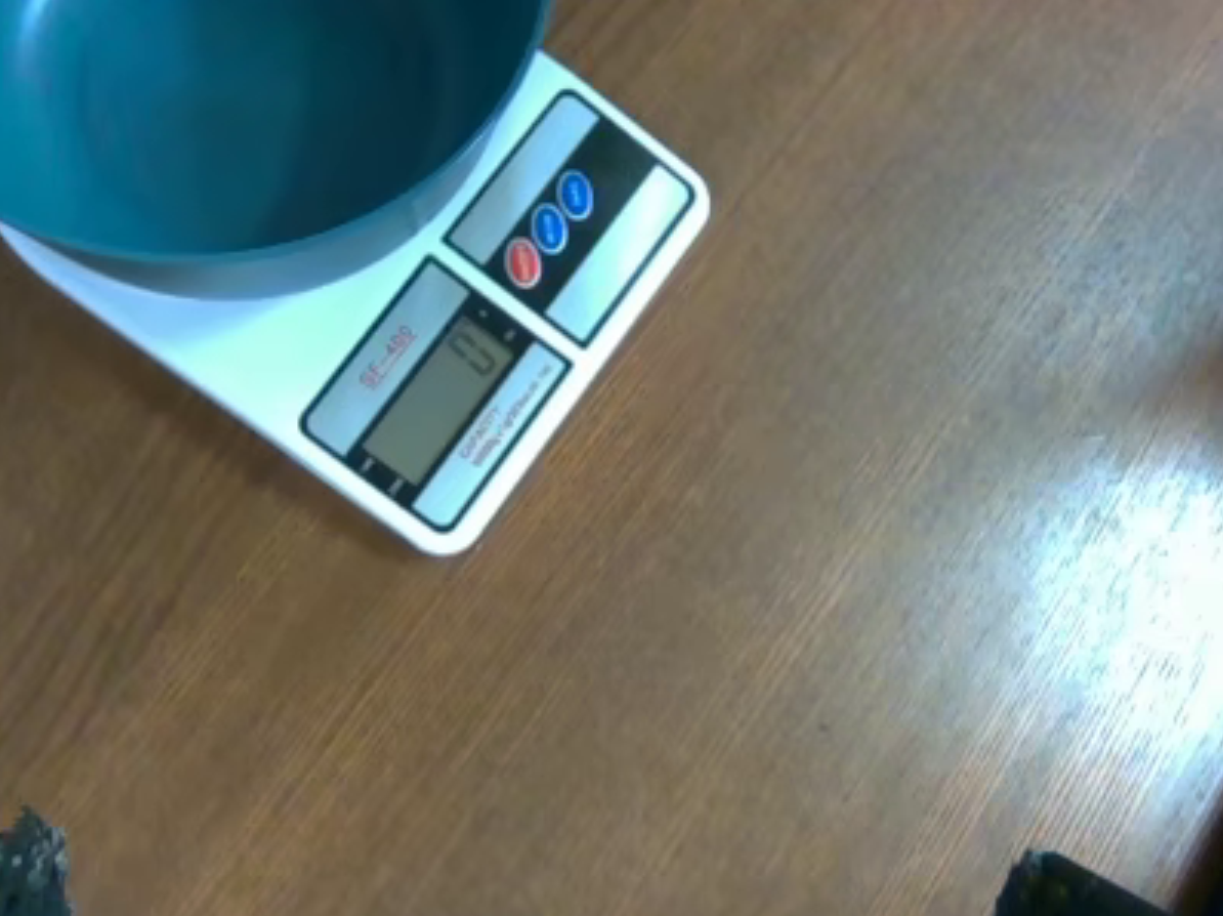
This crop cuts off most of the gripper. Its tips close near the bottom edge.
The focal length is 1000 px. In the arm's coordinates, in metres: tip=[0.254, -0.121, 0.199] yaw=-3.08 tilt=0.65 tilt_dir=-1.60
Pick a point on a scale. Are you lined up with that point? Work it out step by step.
Scale: at (410, 373)
Going straight down, the gripper lands at: (495, 788)
Error right in the image ≈ -0.028 m
Error up in the image ≈ 0.123 m
Image right, in the arm's axes = (cos(yaw), sin(yaw)) = (cos(-3.08), sin(-3.08)) = (-0.998, -0.062)
Image up, in the arm's axes = (-sin(yaw), cos(yaw)) = (0.062, -0.998)
Move = error right × image right + error up × image up = -0.028 × (-0.998, -0.062) + 0.123 × (0.062, -0.998) = (0.036, -0.121) m
Target = tip + move = (0.254, -0.121) + (0.036, -0.121) = (0.290, -0.242) m
Length of the move = √(0.036² + (-0.121)²) = 0.126 m
Lined up (within 0.02 m)? 0.126 ≥ 0.02, so no
